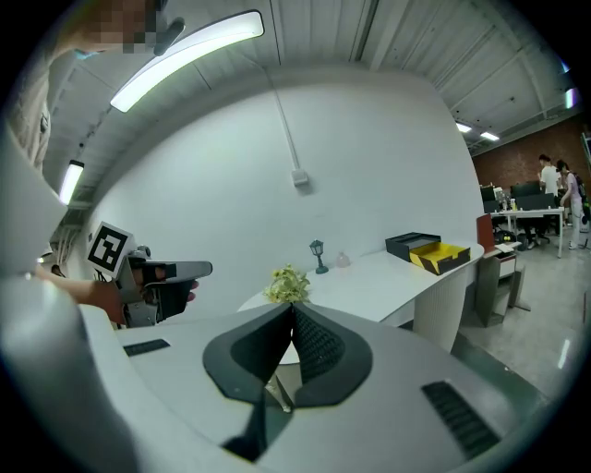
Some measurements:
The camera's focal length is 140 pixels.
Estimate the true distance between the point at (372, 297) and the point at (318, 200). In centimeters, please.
approximately 63.1cm
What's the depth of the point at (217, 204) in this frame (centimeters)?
approximately 88.4cm
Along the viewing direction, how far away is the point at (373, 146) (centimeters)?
approximately 83.6cm
